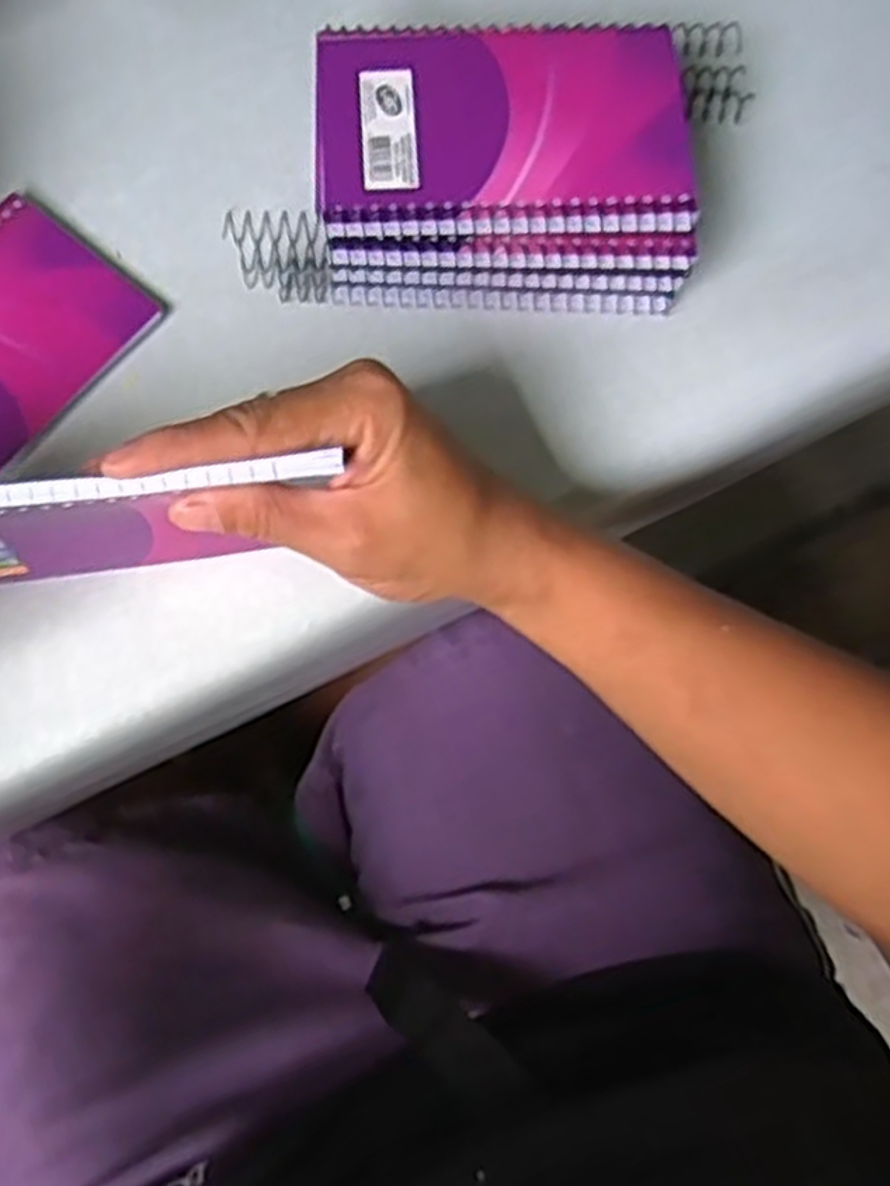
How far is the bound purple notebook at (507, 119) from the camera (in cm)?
36.9
